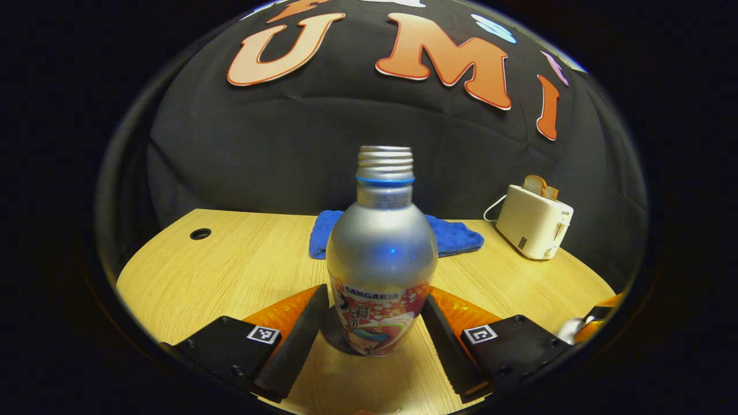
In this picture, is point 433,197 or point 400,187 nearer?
point 400,187

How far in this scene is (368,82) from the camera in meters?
0.284

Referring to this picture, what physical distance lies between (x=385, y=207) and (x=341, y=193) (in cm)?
32.4

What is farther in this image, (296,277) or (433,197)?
(433,197)

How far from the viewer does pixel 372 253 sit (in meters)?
0.078

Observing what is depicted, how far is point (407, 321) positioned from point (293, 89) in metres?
0.434

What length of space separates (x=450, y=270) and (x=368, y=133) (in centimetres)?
32.4

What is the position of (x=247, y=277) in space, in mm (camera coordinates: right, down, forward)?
(-161, 101, 193)

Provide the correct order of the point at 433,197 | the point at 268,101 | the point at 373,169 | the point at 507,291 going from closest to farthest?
the point at 373,169
the point at 507,291
the point at 268,101
the point at 433,197

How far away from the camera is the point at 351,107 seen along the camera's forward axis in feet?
1.013

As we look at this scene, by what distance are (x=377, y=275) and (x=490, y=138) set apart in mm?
510

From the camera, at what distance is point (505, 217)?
0.420m

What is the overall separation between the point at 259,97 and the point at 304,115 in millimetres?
122

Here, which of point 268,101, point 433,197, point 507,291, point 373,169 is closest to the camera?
point 373,169

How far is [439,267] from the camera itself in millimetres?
272

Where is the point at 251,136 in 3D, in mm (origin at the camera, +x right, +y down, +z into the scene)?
(-246, -178, 302)

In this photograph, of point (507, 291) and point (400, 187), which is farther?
point (507, 291)

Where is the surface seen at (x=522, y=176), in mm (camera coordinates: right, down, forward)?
(491, -124, 425)

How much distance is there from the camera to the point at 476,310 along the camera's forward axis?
88mm

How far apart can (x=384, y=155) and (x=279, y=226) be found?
330 millimetres

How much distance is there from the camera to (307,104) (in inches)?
11.55

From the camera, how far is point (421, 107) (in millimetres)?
322

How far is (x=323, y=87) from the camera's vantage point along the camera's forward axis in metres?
0.279
